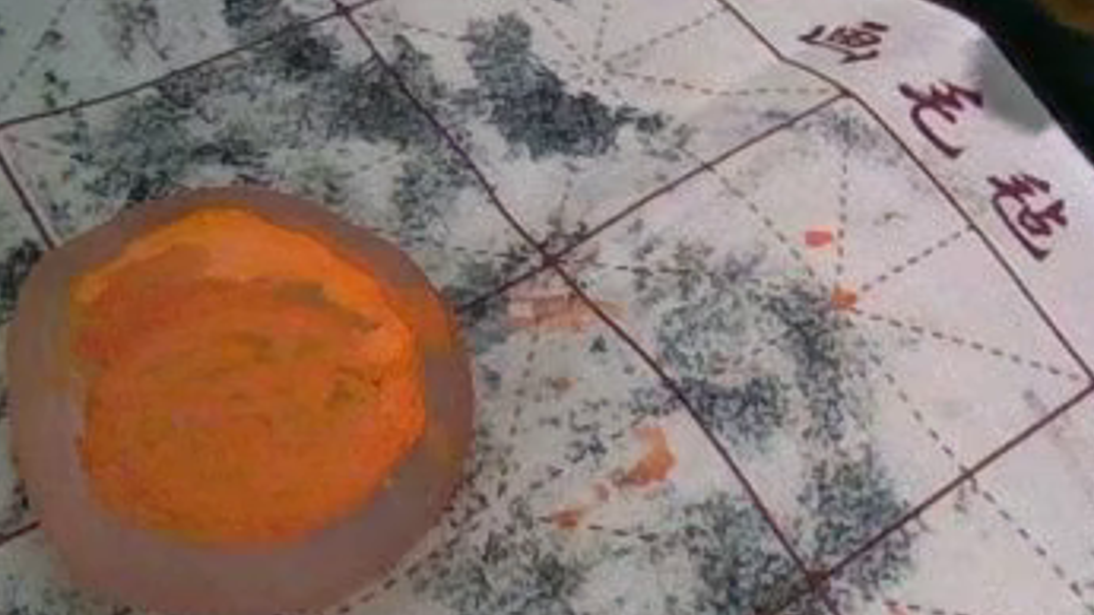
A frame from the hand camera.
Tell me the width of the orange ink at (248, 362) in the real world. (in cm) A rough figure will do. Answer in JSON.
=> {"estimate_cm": 7}
